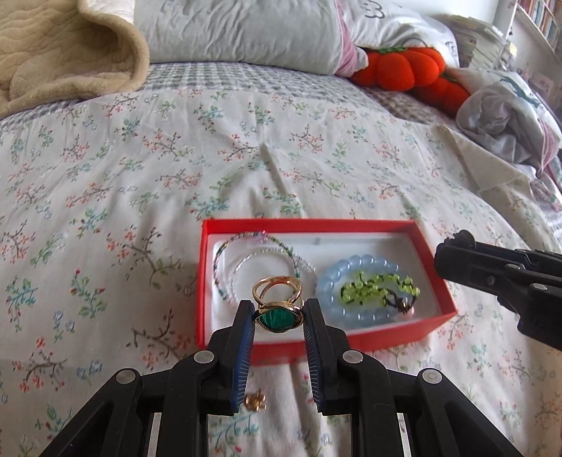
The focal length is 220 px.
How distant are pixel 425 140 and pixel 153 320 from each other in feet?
1.861

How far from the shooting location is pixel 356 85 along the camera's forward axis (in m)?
0.706

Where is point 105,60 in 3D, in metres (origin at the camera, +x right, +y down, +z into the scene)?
(-0.397, -0.395, 0.373)

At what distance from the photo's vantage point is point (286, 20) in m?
0.480

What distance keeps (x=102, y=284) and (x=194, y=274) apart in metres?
0.085

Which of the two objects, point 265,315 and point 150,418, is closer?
point 150,418

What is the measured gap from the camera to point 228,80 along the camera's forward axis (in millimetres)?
427

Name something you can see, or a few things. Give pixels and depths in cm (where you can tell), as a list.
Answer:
- floral bedsheet (141,176): 28.6 cm
- pale blue bracelet (344,268)
- thin beaded bracelets (260,260)
- green stone (278,305): 11.1 cm
- red box (383,222): 20.4 cm

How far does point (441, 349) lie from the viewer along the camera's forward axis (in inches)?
7.59

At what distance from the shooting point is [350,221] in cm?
19.8

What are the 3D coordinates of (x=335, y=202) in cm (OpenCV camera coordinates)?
(6.1, -3.9, 29.0)

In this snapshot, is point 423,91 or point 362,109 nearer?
point 362,109

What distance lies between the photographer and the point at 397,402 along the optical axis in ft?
0.204

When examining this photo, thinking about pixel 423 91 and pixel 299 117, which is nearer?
pixel 299 117

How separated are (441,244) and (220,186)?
0.235 meters

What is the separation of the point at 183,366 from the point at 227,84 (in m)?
0.464

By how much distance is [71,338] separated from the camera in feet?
0.462

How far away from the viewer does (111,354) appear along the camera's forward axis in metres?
0.145
